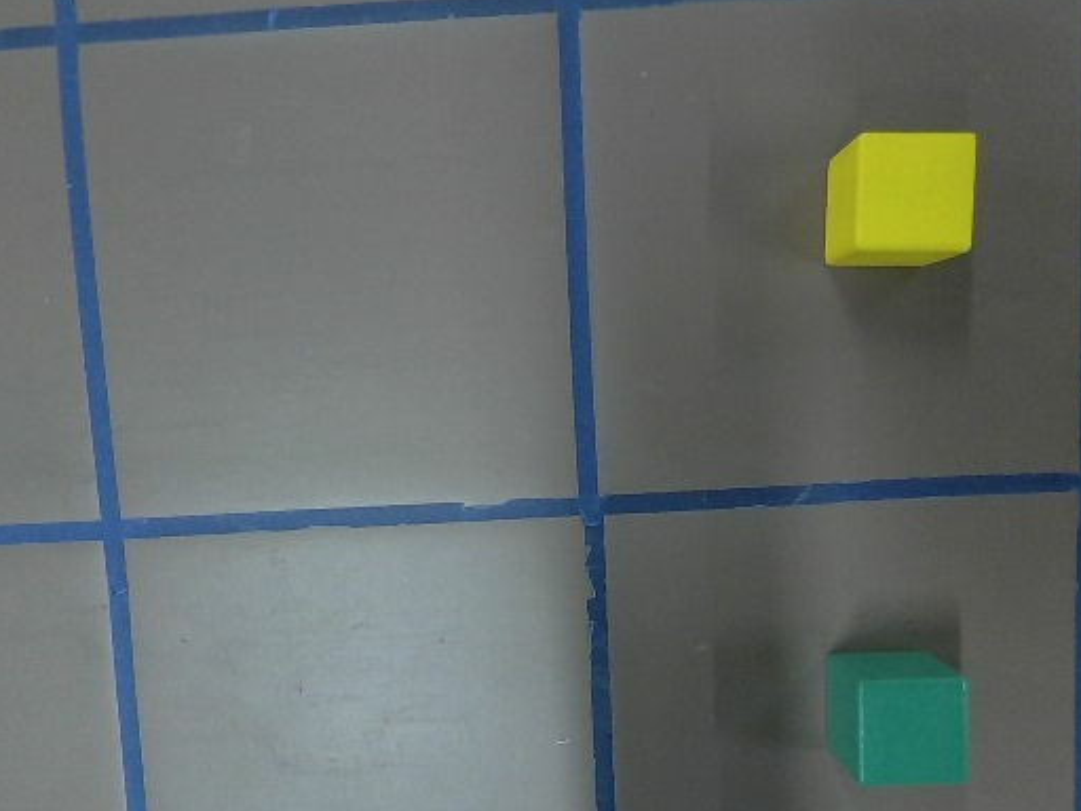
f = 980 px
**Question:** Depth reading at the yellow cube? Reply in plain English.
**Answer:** The photo places the yellow cube at a depth of 41.8 cm.

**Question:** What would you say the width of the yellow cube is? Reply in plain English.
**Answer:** To grasp the yellow cube, the gripper must open about 6.3 cm.

